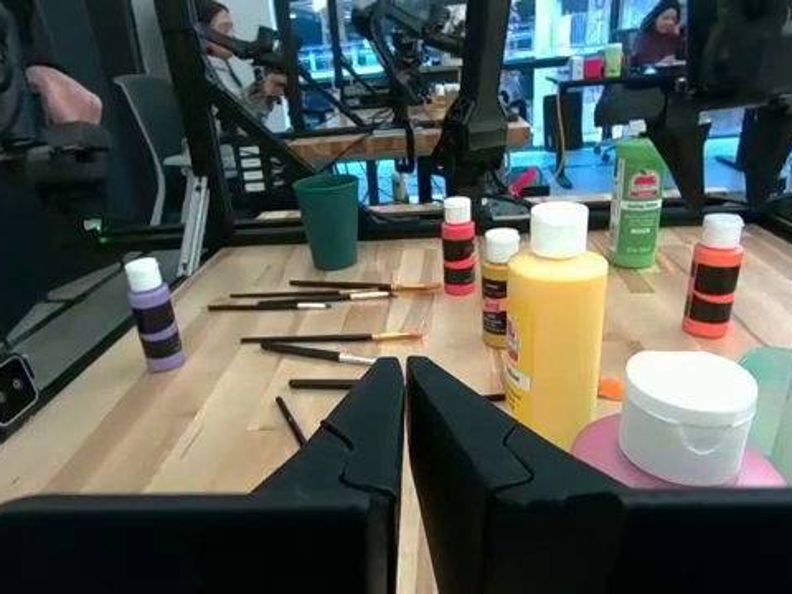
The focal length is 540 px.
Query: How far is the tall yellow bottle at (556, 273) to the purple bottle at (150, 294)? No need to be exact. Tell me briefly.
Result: Estimated: 34 cm.
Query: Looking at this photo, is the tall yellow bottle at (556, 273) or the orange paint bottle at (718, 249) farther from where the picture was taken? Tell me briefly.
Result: The orange paint bottle is the farther one.
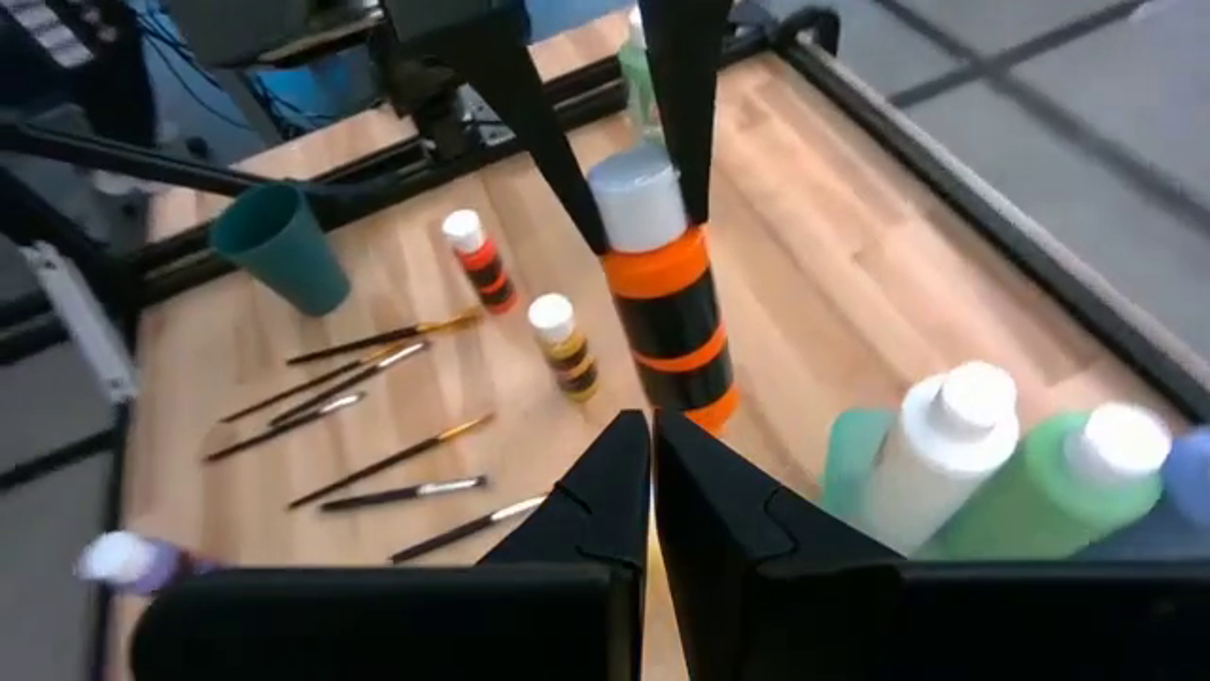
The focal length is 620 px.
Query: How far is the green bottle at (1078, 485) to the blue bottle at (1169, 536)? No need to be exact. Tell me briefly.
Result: Estimated: 5 cm.
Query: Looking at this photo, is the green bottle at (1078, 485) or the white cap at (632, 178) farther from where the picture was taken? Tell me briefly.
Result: The green bottle is the farther one.
